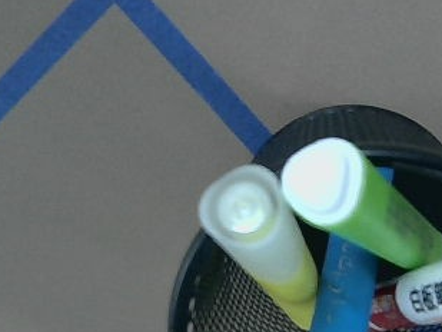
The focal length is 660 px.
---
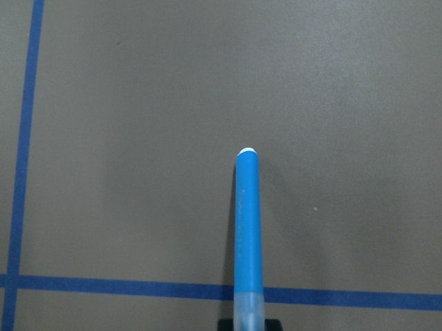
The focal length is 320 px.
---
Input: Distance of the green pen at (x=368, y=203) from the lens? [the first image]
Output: 119 millimetres
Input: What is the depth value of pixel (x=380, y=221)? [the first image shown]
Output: 127 millimetres
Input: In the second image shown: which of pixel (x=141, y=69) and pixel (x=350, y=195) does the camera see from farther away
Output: pixel (x=141, y=69)
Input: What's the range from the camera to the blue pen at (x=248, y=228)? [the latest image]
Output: 173 millimetres
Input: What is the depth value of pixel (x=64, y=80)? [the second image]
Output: 256 millimetres
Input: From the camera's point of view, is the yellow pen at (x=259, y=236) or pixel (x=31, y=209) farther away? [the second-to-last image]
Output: pixel (x=31, y=209)
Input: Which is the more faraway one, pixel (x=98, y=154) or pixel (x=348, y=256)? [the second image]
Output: pixel (x=98, y=154)
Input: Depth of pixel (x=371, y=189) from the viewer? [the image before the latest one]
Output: 119 millimetres
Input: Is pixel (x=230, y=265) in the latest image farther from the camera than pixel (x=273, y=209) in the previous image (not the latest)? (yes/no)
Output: yes
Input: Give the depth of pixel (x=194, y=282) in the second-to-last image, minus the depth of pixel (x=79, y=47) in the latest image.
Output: -109 millimetres
